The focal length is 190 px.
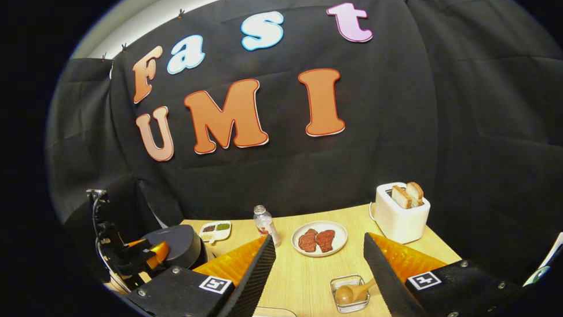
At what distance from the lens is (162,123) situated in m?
0.800

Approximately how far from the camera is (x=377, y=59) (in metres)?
0.594

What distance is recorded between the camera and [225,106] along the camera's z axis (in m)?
0.721

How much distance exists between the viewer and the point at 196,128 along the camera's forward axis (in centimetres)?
76.7

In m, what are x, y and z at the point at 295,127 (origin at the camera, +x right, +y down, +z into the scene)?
(0.054, -0.137, 0.725)

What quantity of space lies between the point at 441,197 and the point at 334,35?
0.993m

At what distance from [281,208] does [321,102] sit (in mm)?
567

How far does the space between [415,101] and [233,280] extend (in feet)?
2.930

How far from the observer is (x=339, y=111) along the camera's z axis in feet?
2.245

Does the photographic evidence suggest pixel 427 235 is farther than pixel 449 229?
No

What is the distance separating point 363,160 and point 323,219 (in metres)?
0.332

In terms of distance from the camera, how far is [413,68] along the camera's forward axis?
1.893ft

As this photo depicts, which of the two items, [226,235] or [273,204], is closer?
[226,235]

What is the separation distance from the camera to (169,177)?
0.941 m

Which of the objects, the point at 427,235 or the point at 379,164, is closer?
the point at 427,235

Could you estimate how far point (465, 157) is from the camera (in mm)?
485

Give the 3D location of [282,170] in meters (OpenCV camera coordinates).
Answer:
(0.005, 0.056, 0.789)

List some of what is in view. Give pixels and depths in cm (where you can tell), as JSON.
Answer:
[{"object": "clear chopstick holder", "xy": [340, 308]}, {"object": "plate", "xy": [320, 239], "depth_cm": 56.8}, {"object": "table", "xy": [302, 283], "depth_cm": 39.8}]
